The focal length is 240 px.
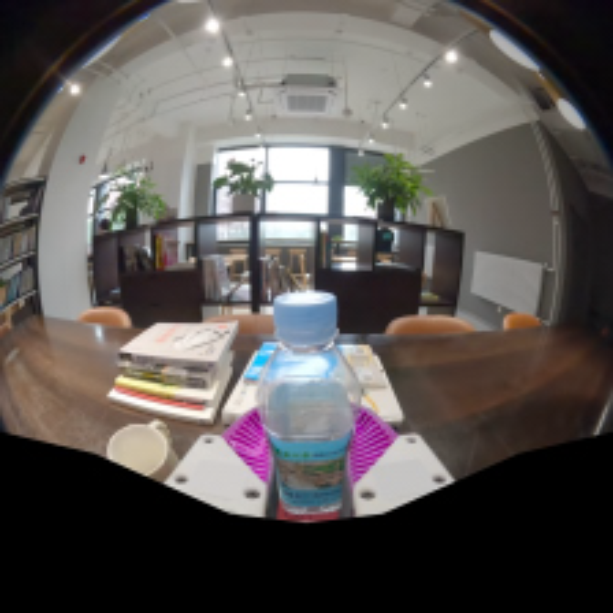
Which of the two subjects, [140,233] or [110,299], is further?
[140,233]

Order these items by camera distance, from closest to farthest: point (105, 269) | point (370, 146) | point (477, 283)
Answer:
1. point (105, 269)
2. point (477, 283)
3. point (370, 146)

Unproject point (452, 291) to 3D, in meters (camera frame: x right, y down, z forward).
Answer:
(1.152, -0.114, 1.642)

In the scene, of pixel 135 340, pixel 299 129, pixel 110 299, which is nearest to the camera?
pixel 135 340

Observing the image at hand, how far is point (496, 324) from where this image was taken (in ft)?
9.08

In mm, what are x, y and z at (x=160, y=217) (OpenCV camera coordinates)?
(-1234, -740, 1628)

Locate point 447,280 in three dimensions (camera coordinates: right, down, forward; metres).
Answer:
(1.142, -0.206, 1.707)

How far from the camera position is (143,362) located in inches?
14.70

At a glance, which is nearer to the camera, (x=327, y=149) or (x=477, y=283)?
(x=477, y=283)

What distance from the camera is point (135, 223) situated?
1.41 metres

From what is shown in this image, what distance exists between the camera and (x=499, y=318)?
2703 mm

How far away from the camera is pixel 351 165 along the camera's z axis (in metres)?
5.39

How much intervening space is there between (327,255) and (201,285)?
83.7 cm

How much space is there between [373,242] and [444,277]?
0.79 metres

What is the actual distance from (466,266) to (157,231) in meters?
4.41

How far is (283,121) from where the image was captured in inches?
175.22

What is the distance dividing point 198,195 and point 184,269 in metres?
4.99

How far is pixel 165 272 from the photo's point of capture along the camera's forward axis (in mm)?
1406

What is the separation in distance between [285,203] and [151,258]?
4.74 m

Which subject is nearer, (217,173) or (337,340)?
(337,340)

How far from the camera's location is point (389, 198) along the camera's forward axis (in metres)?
1.50

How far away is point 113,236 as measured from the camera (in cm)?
144.5

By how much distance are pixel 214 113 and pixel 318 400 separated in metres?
6.14
